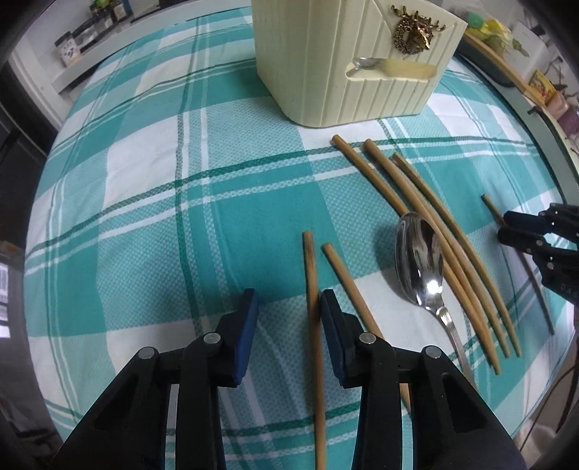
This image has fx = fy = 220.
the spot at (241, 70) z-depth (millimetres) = 190
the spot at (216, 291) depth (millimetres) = 122
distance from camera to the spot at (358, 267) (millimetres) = 127
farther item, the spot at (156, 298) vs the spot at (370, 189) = spot at (370, 189)
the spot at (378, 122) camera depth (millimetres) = 166
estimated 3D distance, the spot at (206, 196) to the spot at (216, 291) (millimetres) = 63
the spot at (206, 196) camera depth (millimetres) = 140
